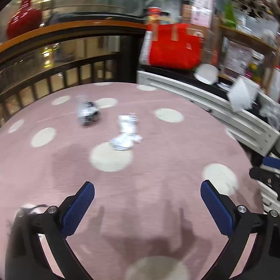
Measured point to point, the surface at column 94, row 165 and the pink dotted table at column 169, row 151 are 13.2 centimeters apart.
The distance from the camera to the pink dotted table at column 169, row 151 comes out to 23.5 centimeters.
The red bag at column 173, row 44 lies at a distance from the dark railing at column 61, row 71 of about 85.7 centimeters.
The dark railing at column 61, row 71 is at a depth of 82.7 centimeters.
